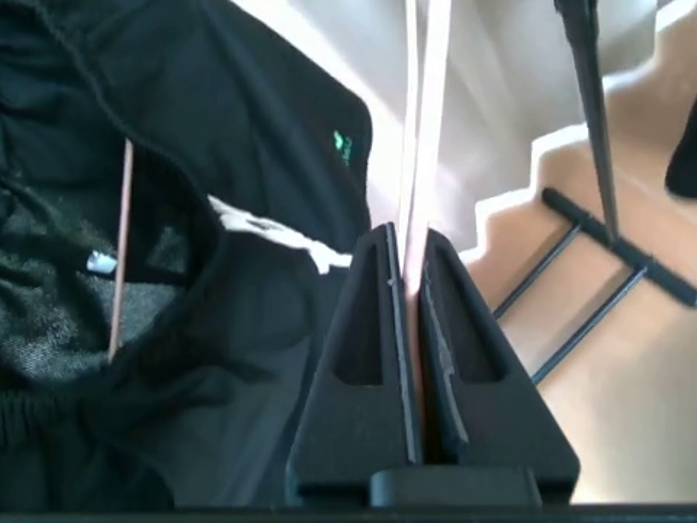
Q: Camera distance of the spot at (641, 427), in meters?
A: Close to 0.958 m.
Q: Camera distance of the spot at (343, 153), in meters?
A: Close to 0.623 m.
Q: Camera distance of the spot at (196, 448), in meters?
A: Close to 0.310 m.
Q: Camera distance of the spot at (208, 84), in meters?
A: Close to 0.382 m.
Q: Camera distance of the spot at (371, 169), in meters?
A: Close to 0.757 m.
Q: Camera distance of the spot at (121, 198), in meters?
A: Close to 0.319 m.
